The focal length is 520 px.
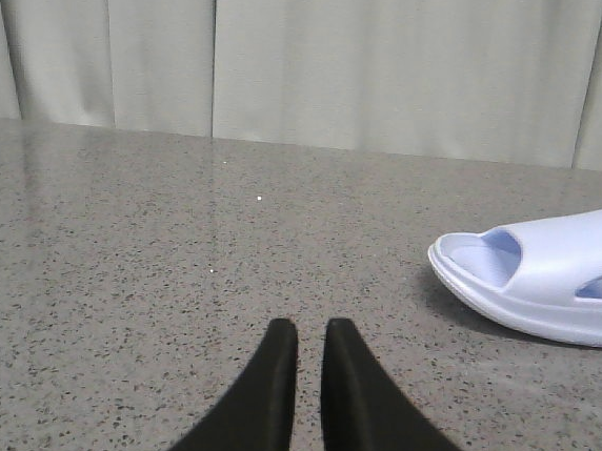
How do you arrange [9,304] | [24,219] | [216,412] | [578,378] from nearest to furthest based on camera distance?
[216,412], [578,378], [9,304], [24,219]

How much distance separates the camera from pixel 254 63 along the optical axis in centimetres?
59.0

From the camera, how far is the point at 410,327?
29.3 centimetres

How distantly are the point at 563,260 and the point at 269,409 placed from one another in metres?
0.25

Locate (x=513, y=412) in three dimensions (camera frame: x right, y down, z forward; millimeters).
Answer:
(96, 84, 236)

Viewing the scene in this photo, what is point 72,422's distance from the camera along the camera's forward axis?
0.22 metres

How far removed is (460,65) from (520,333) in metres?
0.39

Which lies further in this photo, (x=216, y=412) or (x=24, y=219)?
(x=24, y=219)

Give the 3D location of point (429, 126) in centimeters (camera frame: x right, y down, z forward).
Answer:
(15.5, -11.9, 61.9)

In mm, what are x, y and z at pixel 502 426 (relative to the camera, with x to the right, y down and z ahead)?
(88, 87, 229)

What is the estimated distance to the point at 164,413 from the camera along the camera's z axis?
0.22 m

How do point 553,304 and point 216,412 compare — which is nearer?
point 216,412

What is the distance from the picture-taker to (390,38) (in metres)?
0.59

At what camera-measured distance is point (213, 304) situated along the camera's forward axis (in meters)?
0.30

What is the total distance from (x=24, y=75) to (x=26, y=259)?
1.267 ft

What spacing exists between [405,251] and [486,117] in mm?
305

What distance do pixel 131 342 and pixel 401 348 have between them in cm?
13.8

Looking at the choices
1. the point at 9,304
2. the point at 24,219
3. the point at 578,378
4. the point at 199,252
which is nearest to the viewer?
the point at 578,378

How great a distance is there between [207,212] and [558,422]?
0.935ft

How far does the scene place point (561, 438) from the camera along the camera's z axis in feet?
0.74

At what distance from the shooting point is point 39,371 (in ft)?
0.79

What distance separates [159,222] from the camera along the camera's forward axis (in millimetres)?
399

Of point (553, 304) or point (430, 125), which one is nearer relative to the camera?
point (553, 304)
